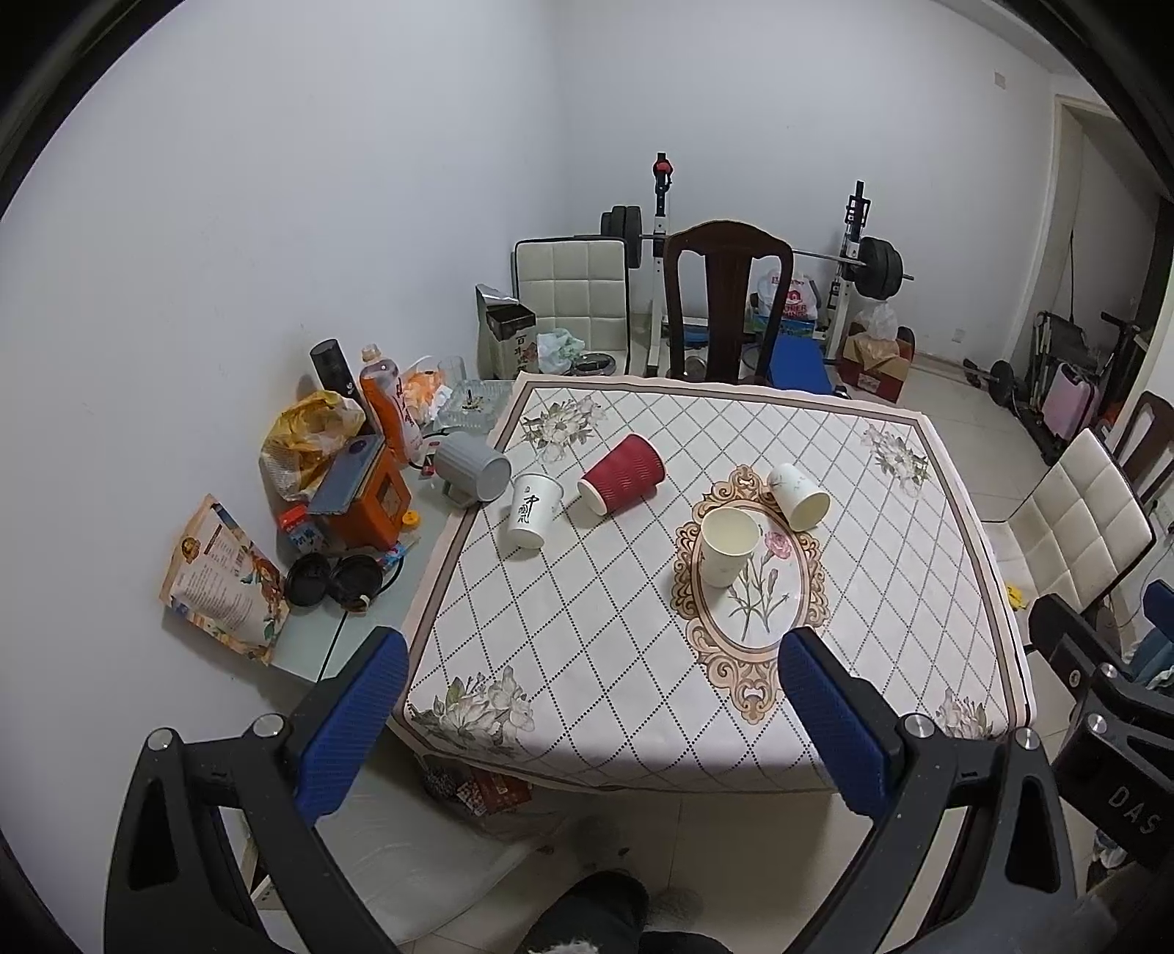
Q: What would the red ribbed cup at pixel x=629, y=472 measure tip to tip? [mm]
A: Best guess, 129mm.
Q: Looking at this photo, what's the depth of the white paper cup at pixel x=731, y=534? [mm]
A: The white paper cup at pixel x=731, y=534 sits about 542mm away.
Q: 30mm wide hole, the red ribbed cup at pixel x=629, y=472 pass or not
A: no
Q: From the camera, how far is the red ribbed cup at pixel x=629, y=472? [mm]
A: It's 658mm away.
